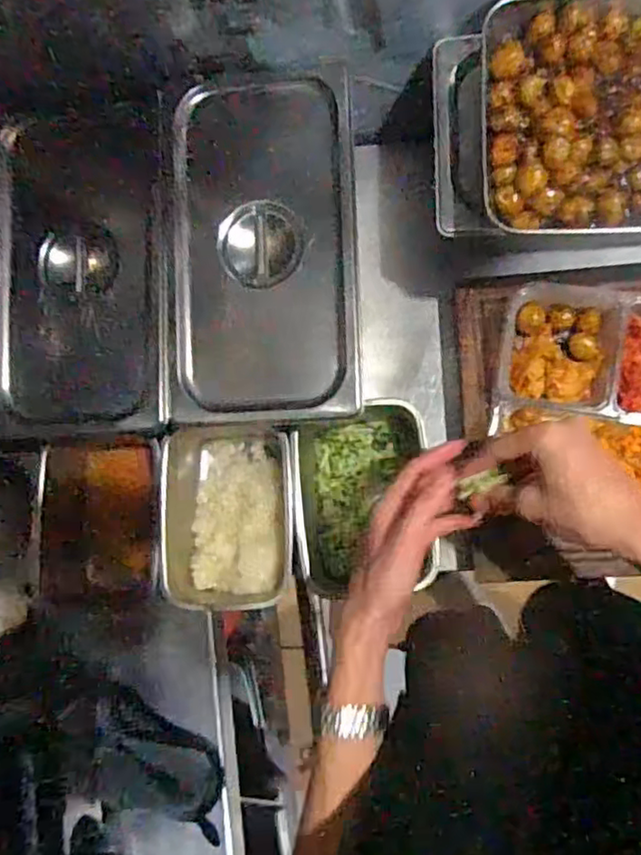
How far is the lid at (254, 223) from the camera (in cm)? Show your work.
Endpoints: (257, 74), (266, 419)
True size ≈ 30.6 cm
Size in pixels = sqrt((266 - 257)^2 + (419 - 74)^2) = 345 px
Focal length ≈ 640 px
Depth = focal length * true size / size in pixels = 640 * 30.6 / 345 = 56.8 cm
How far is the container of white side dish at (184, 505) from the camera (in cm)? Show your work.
Endpoints: (225, 426), (225, 611)
True size ≈ 19.2 cm
Size in pixels = 611 - 426 = 185 px
Depth = focal length * true size / size in pixels = 640 * 19.2 / 185 = 66.4 cm
